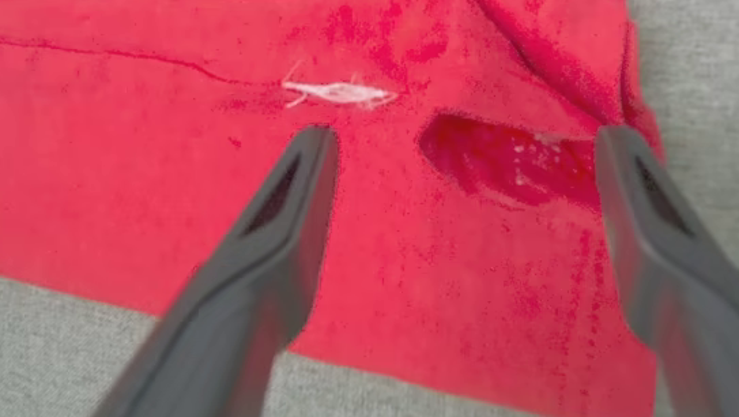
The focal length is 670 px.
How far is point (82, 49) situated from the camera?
0.639 ft

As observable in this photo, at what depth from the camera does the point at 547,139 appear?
0.137 meters

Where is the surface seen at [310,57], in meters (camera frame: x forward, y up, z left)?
(0.159, 0.036, 0.014)

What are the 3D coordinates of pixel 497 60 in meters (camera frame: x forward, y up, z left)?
(0.135, 0.031, -0.027)

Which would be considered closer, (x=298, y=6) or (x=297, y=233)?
(x=297, y=233)

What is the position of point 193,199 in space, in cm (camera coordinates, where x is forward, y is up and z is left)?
(18.1, 0.3, 4.5)

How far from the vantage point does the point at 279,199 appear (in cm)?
9.5

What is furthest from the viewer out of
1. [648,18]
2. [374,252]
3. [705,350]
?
[374,252]

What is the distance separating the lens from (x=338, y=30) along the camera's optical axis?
0.157 m

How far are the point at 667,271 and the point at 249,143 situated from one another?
118mm

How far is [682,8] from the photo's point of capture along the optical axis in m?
0.133

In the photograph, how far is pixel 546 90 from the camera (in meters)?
0.135

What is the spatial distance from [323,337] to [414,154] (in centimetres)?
5.0

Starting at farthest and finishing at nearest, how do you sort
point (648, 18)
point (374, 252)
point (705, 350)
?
point (374, 252) > point (648, 18) > point (705, 350)

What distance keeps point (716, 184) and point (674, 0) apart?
0.041m

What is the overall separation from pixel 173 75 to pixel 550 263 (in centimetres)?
10.9

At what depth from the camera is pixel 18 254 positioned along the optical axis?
0.685 ft

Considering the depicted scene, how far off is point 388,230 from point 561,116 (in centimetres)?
5.0

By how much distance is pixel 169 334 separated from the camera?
76mm

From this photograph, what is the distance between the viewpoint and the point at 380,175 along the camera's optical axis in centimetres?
15.9

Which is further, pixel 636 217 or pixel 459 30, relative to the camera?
pixel 459 30

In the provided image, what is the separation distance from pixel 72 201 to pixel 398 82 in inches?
4.09

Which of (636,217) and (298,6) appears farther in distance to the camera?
(298,6)
